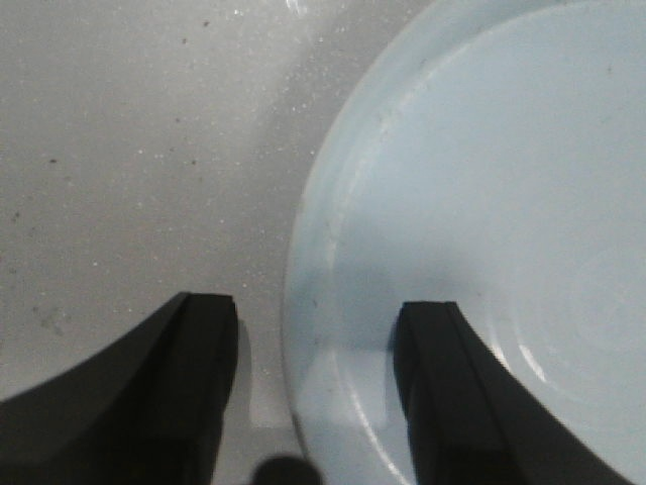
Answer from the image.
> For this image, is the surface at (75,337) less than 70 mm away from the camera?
nope
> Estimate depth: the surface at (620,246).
It's roughly 13.3 cm from the lens.
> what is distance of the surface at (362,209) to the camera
Estimated at 12.8 cm.
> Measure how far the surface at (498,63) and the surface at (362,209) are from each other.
Estimated: 5.2 cm.
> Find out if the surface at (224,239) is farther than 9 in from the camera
nope
